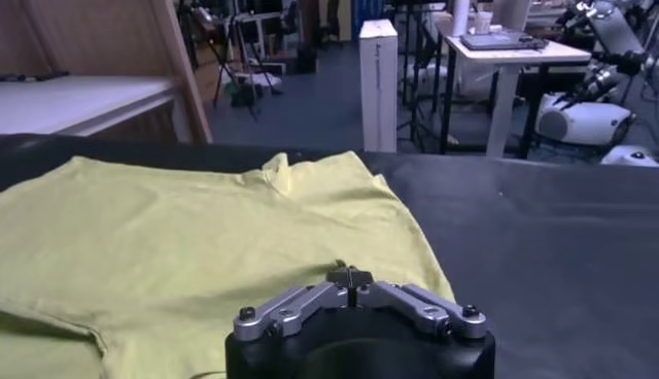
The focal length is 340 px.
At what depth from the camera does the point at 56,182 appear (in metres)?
0.494

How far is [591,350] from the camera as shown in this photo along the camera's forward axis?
0.745 ft

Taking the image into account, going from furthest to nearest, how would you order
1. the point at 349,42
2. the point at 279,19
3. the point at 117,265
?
the point at 349,42 > the point at 279,19 > the point at 117,265

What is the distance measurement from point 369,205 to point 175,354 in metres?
0.239

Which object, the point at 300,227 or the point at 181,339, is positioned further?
the point at 300,227

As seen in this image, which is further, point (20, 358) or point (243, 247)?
point (243, 247)

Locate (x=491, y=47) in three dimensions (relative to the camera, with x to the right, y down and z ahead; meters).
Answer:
(0.561, -0.518, 1.180)

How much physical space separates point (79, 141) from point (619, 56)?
1.532 metres

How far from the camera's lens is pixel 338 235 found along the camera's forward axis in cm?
35.0

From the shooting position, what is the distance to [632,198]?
37.0 centimetres

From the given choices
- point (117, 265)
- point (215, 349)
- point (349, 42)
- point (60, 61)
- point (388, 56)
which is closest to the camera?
point (215, 349)

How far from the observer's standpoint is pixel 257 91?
13.551 feet

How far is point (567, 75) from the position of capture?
10.187 ft

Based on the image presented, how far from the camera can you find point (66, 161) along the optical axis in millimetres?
564

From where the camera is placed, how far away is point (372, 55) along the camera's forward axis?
3.391ft

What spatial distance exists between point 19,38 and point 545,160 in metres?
3.032

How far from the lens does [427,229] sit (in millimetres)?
350

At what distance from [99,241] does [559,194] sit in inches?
20.38

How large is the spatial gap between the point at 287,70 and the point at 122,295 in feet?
16.505

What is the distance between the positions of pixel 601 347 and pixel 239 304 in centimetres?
26.5

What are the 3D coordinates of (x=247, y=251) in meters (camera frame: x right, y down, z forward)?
(-0.084, 0.056, 0.337)

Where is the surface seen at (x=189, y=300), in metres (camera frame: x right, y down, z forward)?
(-0.120, 0.088, 0.285)

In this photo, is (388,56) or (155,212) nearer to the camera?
(155,212)
